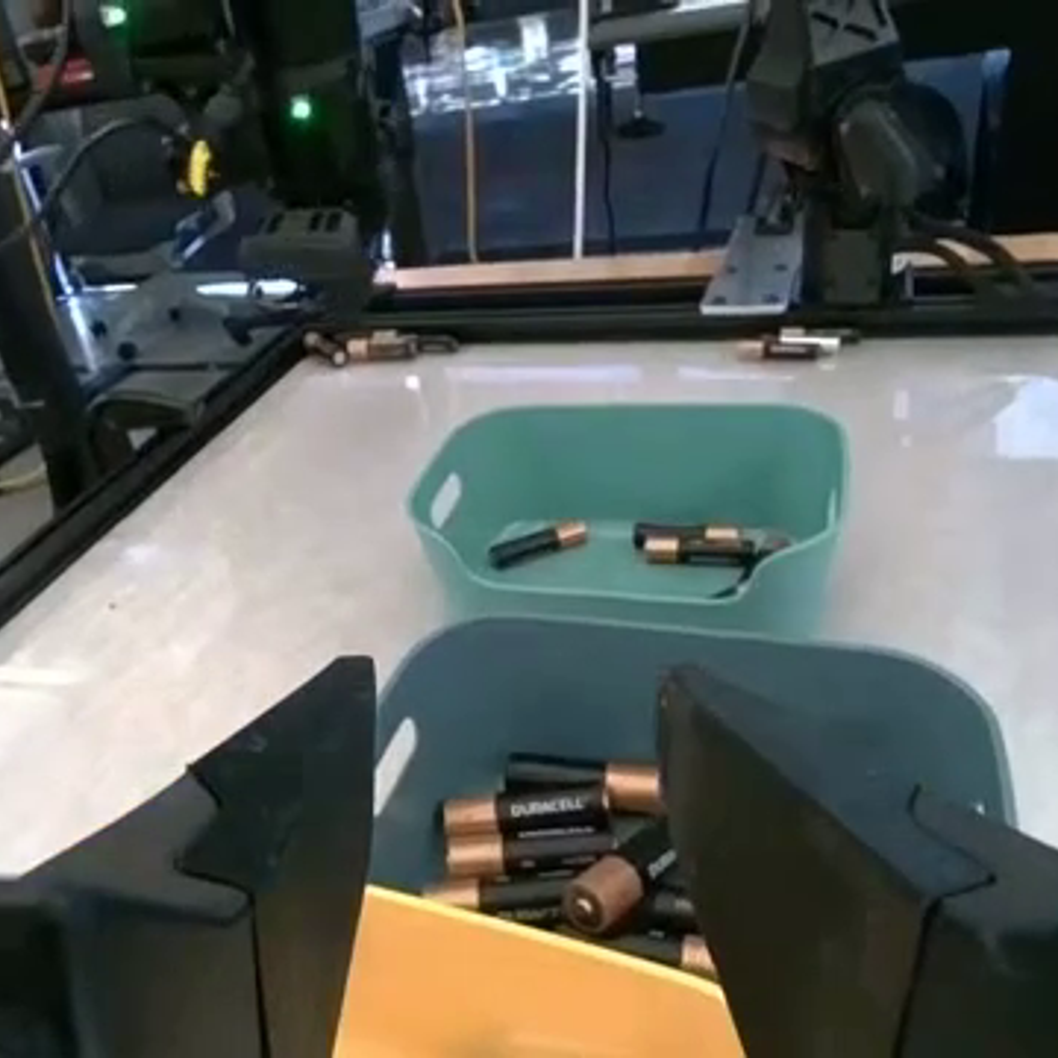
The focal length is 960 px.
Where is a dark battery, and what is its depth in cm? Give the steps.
Location: (545, 809)
Edges: (442, 821), (605, 804)
Span in the image = √((605 − 442)² + (821 − 804)²) = 164 px
Real span ≈ 4.9 cm
Depth = focal length × real span ÷ span in the image = 960 × 4.9 ÷ 164 = 28.7 cm
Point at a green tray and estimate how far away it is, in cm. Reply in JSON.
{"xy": [615, 465], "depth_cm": 41.0}
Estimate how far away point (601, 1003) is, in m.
0.198
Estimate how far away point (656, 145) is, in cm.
97.6
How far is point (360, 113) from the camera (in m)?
0.480
